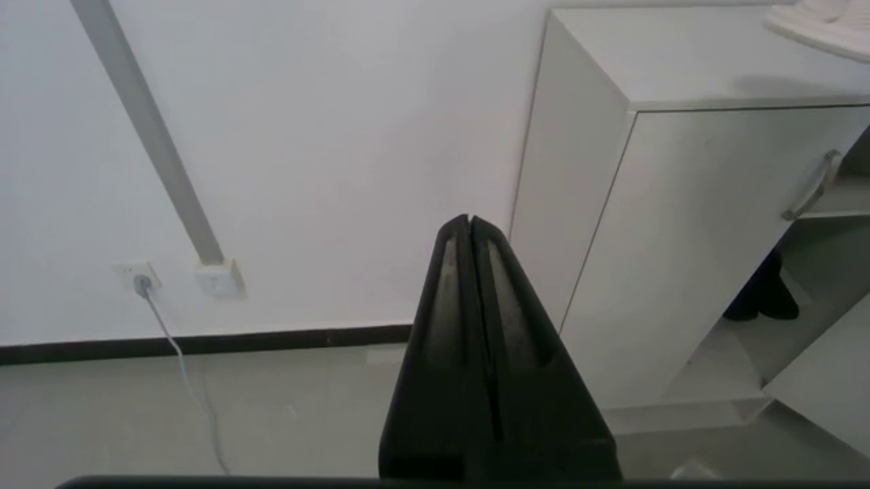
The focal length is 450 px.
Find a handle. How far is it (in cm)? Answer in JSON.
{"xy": [832, 165], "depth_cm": 47.9}
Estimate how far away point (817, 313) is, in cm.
83.5
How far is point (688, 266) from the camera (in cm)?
58.6
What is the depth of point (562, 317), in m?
0.652
